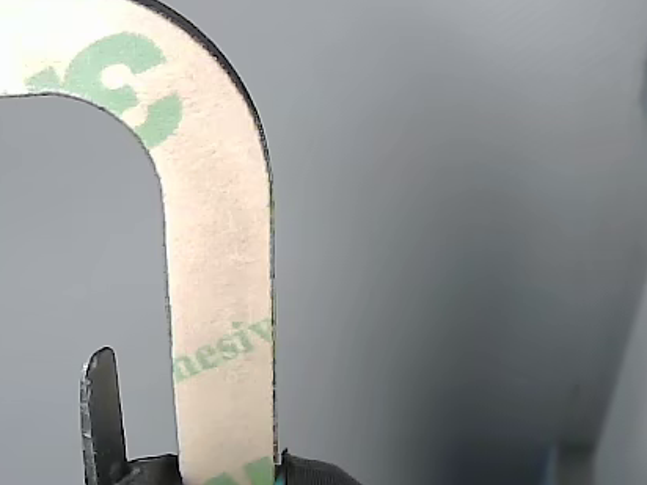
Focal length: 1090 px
In this image, the depth of the spot at pixel [489, 25] is roughly one hundred sixty-six millimetres.
The picture puts the spot at pixel [523, 391] at a depth of one hundred eighty-eight millimetres.
The z-distance from the camera to the spot at pixel [449, 289] is one hundred eighty-five millimetres.
The spot at pixel [533, 302] sits one hundred eighty-two millimetres from the camera.
Along the camera's viewing axis, the spot at pixel [131, 181] is one hundred ninety-one millimetres out.
